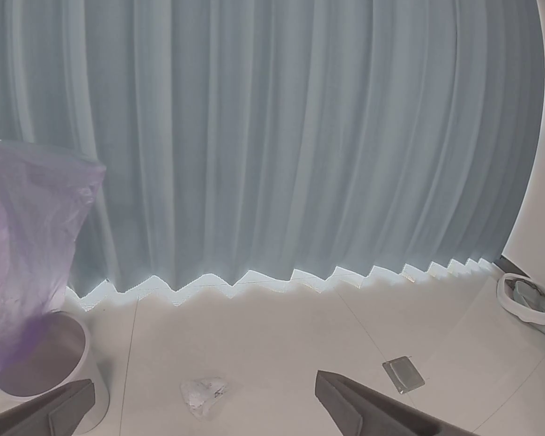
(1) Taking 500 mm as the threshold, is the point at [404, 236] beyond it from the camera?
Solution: yes
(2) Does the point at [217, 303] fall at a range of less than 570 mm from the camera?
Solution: no
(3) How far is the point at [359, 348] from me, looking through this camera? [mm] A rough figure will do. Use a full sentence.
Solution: The distance between the lens and the point at [359, 348] is 668 mm.
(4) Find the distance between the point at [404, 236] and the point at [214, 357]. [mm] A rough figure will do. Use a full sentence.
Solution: The actual distance between the point at [404, 236] and the point at [214, 357] is close to 870 mm.
